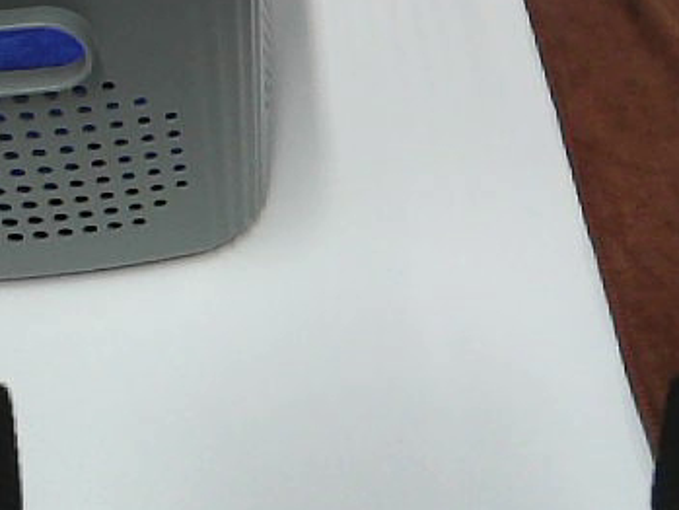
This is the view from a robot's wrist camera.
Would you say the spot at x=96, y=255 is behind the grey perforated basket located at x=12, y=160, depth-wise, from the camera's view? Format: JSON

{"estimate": true}

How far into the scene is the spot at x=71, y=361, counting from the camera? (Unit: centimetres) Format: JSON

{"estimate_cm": 41.8}

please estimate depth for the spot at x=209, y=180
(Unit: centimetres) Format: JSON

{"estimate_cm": 40.7}

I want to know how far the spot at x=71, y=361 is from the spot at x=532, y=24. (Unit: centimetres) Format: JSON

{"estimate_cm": 32.6}

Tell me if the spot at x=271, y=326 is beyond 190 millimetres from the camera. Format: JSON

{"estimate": true}

